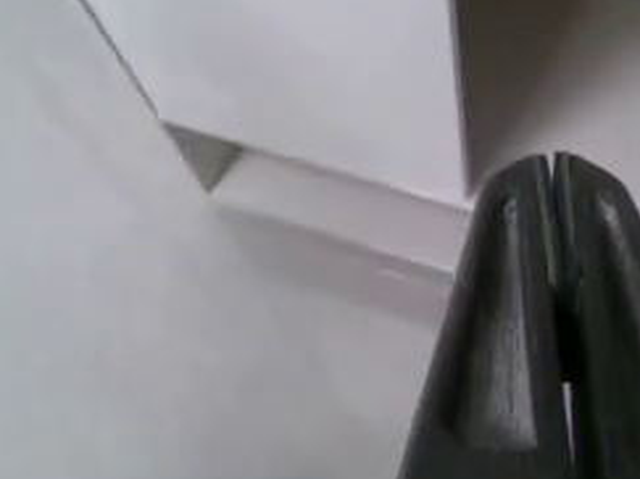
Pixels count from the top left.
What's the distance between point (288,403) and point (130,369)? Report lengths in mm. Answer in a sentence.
That's roughly 155 millimetres.
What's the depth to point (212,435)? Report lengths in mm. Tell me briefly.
Approximately 804 millimetres.
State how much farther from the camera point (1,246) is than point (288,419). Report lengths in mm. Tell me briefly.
About 150 millimetres.
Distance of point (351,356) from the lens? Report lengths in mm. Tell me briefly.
About 797 millimetres from the camera.
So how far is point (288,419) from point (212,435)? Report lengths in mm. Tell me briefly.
Just about 71 millimetres.
